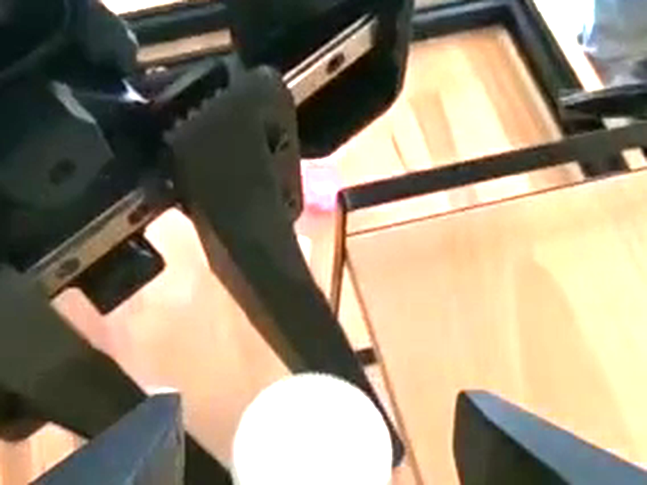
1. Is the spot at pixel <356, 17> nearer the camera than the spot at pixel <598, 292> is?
yes
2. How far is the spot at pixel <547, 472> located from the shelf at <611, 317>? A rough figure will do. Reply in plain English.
About 9 inches apart.
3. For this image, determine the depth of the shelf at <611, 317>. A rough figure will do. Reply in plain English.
The camera is 12 inches from the shelf at <611, 317>.
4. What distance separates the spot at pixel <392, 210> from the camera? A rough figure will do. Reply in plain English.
Estimated at 13 inches.
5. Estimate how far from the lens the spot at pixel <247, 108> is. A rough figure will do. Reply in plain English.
The depth is 6 inches.
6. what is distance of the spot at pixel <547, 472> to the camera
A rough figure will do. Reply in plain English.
Its depth is about 3 inches.
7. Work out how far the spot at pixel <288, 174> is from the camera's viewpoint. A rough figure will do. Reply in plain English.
That's 6 inches.
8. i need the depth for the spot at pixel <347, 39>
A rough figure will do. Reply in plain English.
Around 7 inches.
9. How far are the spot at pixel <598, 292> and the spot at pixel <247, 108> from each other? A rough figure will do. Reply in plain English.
Close to 8 inches.
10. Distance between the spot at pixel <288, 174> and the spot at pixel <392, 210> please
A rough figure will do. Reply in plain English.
They're about 6 inches apart.
